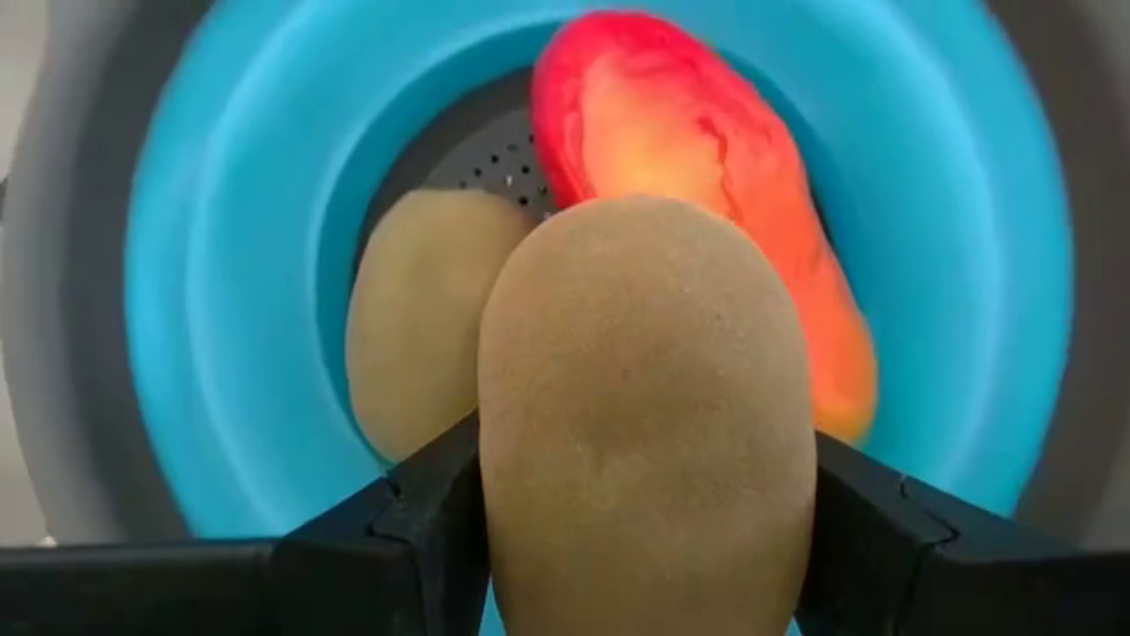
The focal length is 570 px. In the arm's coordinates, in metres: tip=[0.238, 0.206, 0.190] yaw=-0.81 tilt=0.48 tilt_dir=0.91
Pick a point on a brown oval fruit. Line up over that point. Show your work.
Brown oval fruit: pixel (645, 389)
Going straight down, the gripper lands at: (622, 423)
Gap right in the picture: about 0.003 m
Gap up in the picture: about 0.006 m
Picture right, in the arm's axes = (cos(yaw), sin(yaw)) = (cos(-0.81), sin(-0.81)) = (0.689, -0.724)
Picture up, in the arm's axes = (-sin(yaw), cos(yaw)) = (0.724, 0.689)
Move = gap right * picture right + gap up * picture up = 0.003 * (0.689, -0.724) + 0.006 * (0.724, 0.689) = (0.006, 0.002) m
New position = tip + move = (0.238, 0.206) + (0.006, 0.002) = (0.244, 0.208) m
Distance to move = sqrt(0.006^2 + 0.002^2) = 0.006 m
Lined up to begin with (within 0.02 m)? 0.006 < 0.02, so yes
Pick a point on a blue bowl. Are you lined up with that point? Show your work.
Blue bowl: pixel (210, 302)
Going straight down, the gripper lands at: (622, 423)
Gap right in the picture: about -0.090 m
Gap up in the picture: about 0.025 m
Picture right, in the arm's axes = (cos(yaw), sin(yaw)) = (cos(-0.81), sin(-0.81)) = (0.689, -0.724)
Picture up, in the arm's axes = (-sin(yaw), cos(yaw)) = (0.724, 0.689)
Move = gap right * picture right + gap up * picture up = -0.090 * (0.689, -0.724) + 0.025 * (0.724, 0.689) = (-0.044, 0.082) m
New position = tip + move = (0.238, 0.206) + (-0.044, 0.082) = (0.194, 0.288) m
Distance to move = sqrt((-0.044)^2 + 0.082^2) = 0.093 m
Lined up (within 0.02 m)? 0.093 >= 0.02, so no
